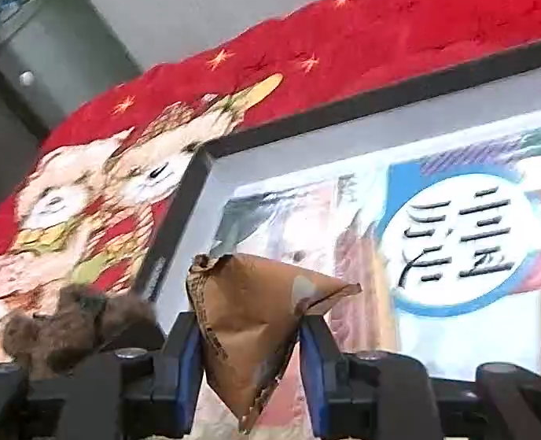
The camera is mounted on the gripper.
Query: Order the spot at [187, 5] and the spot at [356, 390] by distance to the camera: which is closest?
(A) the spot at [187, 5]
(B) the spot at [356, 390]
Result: (B) the spot at [356, 390]
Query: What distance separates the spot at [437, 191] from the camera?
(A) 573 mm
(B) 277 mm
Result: (B) 277 mm
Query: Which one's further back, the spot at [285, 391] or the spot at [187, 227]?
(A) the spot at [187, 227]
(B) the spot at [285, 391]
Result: (A) the spot at [187, 227]
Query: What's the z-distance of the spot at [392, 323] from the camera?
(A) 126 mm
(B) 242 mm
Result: (B) 242 mm
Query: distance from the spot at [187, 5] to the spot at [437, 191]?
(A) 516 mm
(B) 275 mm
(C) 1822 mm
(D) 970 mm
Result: (C) 1822 mm
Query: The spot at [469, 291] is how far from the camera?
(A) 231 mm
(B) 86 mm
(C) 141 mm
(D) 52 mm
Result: (A) 231 mm
